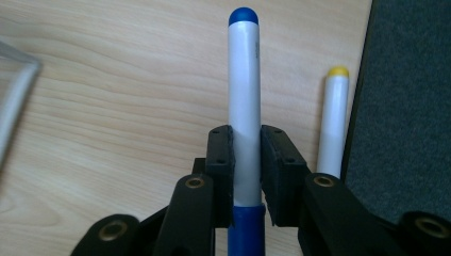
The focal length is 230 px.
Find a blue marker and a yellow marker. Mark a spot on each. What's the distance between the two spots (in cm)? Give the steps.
Blue marker: pixel (244, 96), depth: about 10.0 cm
Yellow marker: pixel (333, 123), depth: about 15.2 cm
Gap in the image plane: about 6.4 cm
Depth gap = 15.2 - 10.0 = 5.2 cm
Distance = sqrt(gap in the image plane^2 + depth gap^2) = sqrt(6.4^2 + 5.2^2) = 8.2 cm
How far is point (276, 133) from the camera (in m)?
0.095
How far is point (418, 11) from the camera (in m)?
0.869
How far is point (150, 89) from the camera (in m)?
0.177
